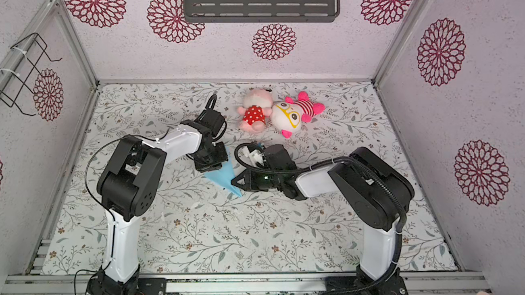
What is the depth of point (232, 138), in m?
1.066
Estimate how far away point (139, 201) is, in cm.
52.5
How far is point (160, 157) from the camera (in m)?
0.538
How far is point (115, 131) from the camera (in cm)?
108.1
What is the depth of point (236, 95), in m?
1.195
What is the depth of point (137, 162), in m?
0.590
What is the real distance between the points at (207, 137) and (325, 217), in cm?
44.3
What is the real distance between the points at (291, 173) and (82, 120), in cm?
83.3
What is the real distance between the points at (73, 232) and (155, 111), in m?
0.479
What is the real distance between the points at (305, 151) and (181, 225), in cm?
47.5
